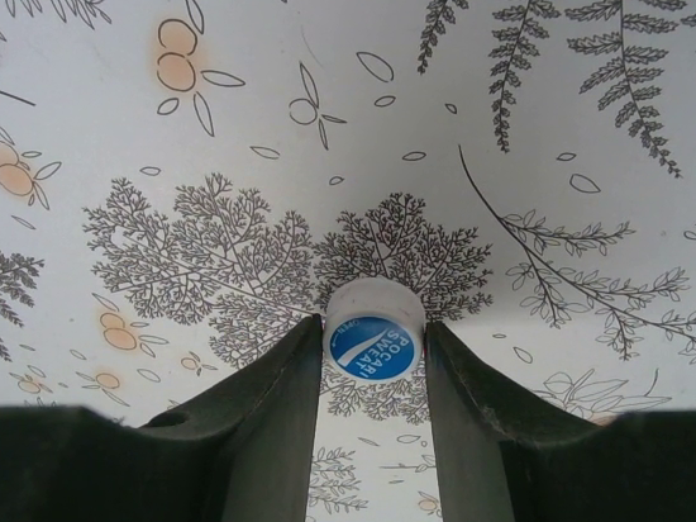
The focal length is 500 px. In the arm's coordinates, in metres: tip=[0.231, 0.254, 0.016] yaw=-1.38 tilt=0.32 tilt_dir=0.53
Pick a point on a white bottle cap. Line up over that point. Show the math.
White bottle cap: at (377, 317)
Going straight down, the gripper lands at: (372, 329)
Error right in the image ≈ 0.002 m
Error up in the image ≈ 0.012 m
Image right, in the arm's axes = (cos(yaw), sin(yaw)) = (cos(-1.38), sin(-1.38)) = (0.190, -0.982)
Image up, in the arm's axes = (-sin(yaw), cos(yaw)) = (0.982, 0.190)
Move = error right × image right + error up × image up = 0.002 × (0.190, -0.982) + 0.012 × (0.982, 0.190) = (0.012, 0.000) m
New position = tip + move = (0.231, 0.254) + (0.012, 0.000) = (0.243, 0.254) m
Distance to move = √(0.012² + 0.000²) = 0.012 m
Already lined up (within 0.02 m)? 0.012 < 0.02, so yes
